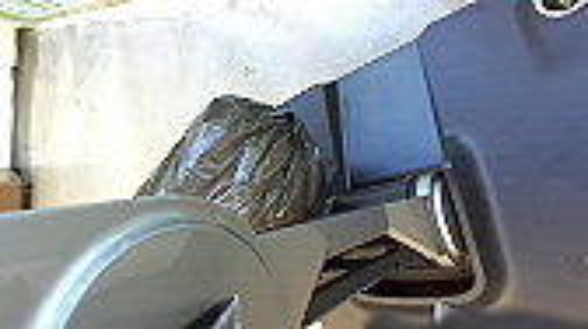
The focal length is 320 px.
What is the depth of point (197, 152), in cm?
39.2
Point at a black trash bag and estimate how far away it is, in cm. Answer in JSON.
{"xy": [243, 162], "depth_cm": 39.3}
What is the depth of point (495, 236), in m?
0.406
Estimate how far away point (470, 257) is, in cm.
41.0
